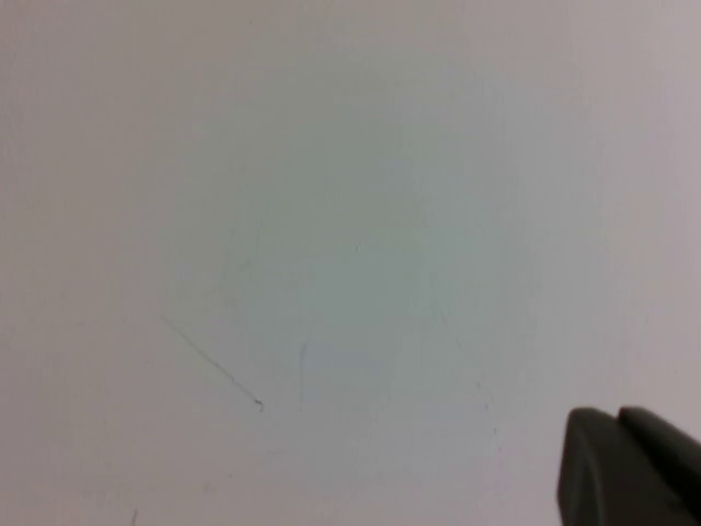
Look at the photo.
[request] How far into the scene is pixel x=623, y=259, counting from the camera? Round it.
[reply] 43cm
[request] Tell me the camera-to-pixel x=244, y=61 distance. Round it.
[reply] 43cm
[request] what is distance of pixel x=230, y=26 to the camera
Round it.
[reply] 43cm
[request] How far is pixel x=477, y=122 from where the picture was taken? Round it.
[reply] 43cm
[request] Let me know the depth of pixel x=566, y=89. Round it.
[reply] 43cm
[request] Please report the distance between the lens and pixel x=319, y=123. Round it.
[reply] 43cm
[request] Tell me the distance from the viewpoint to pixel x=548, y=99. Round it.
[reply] 43cm
